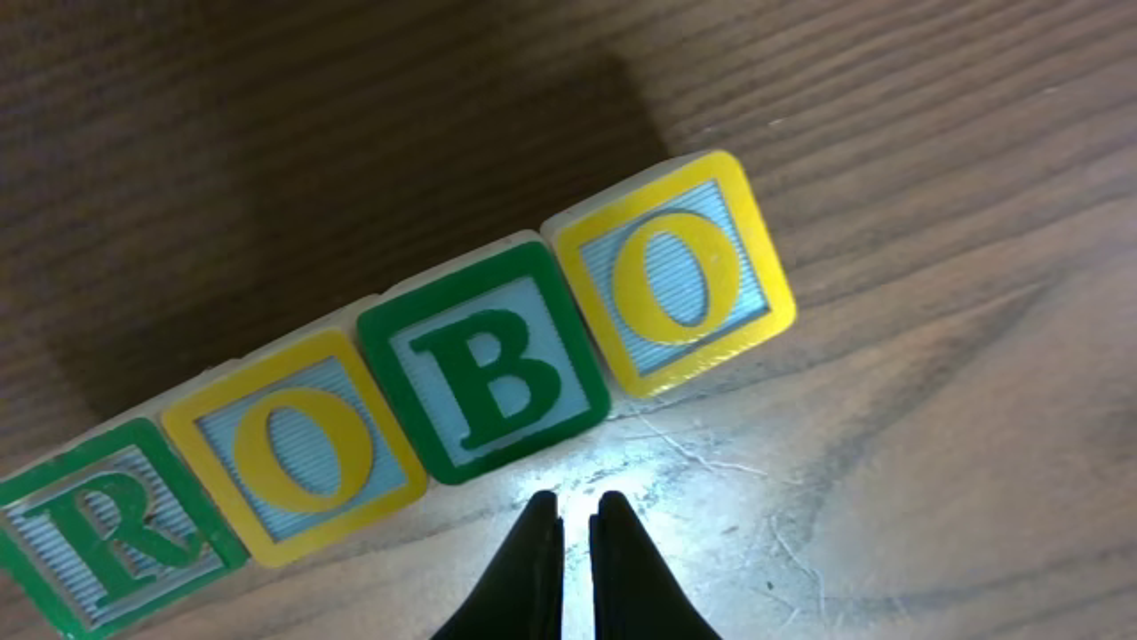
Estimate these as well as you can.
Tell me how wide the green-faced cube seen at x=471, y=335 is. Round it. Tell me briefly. Approximately 3 cm.
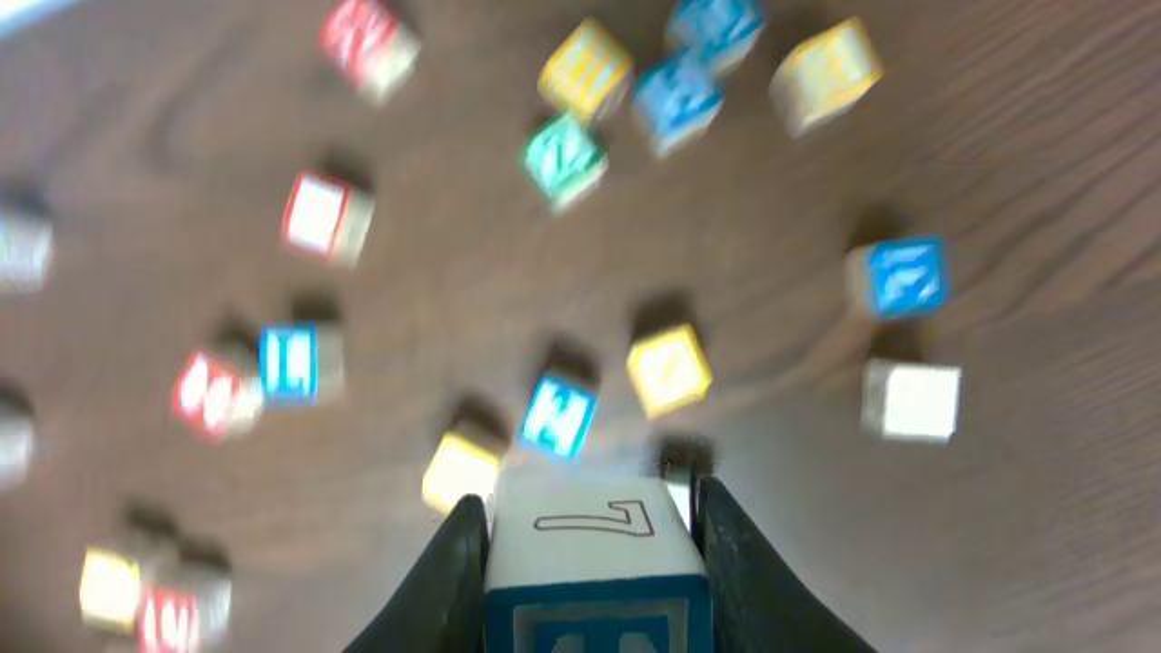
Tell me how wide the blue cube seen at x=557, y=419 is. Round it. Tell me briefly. Approximately 3 cm.
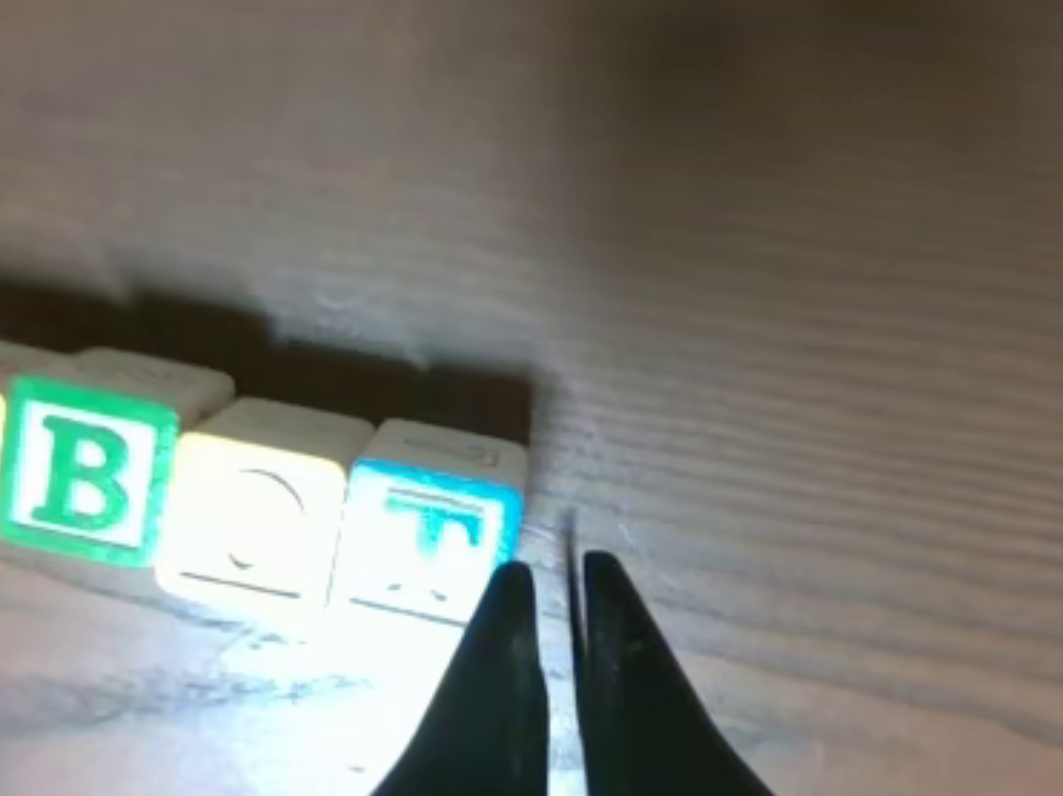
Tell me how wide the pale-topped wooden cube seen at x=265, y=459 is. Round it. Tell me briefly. Approximately 3 cm.
